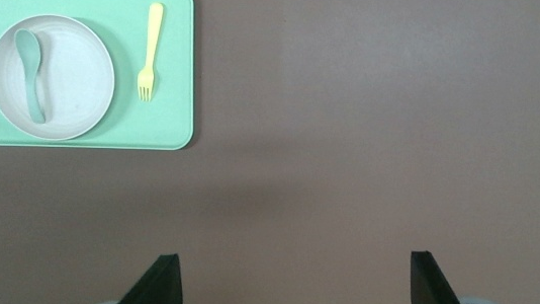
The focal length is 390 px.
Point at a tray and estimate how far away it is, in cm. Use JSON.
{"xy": [111, 7], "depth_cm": 62.3}
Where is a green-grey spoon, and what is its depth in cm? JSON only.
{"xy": [28, 46], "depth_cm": 62.3}
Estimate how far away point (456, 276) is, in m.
0.653
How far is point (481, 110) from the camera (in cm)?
63.0
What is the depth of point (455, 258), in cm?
65.1
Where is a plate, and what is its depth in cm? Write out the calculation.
Location: (75, 79)
Edge pixels: (55, 15), (55, 140)
Size in pixels = 140 - 15 = 125 px
Physical size: about 20.0 cm
Distance from the camera = focal length * physical size / size in pixels = 390 * 20.0 / 125 = 62.4 cm
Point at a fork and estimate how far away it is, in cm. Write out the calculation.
Location: (145, 78)
Edge pixels: (143, 100), (155, 3)
Size in pixels = sqrt((155 - 143)^2 + (100 - 3)^2) = 98 px
Physical size: about 15.7 cm
Distance from the camera = focal length * physical size / size in pixels = 390 * 15.7 / 98 = 62.5 cm
